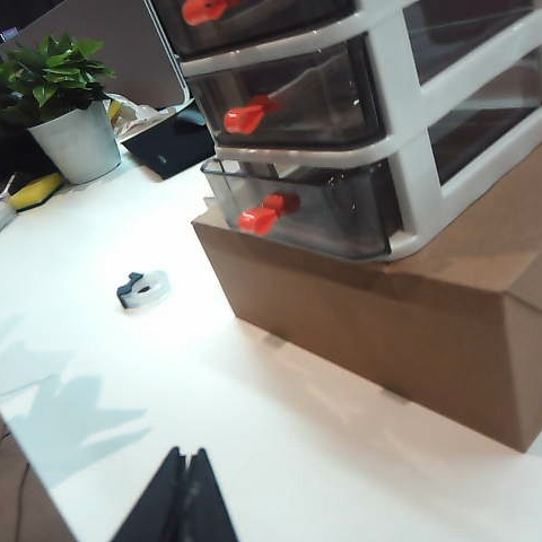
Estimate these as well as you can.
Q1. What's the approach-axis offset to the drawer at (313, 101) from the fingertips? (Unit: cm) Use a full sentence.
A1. The fingertips would draw level with the drawer at (313, 101) after a forward move of 16.4 cm.

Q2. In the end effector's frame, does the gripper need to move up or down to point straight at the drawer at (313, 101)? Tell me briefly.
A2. It's up in the gripper's frame.

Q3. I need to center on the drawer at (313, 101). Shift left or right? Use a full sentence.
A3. To center on the drawer at (313, 101), the arm must translate right.

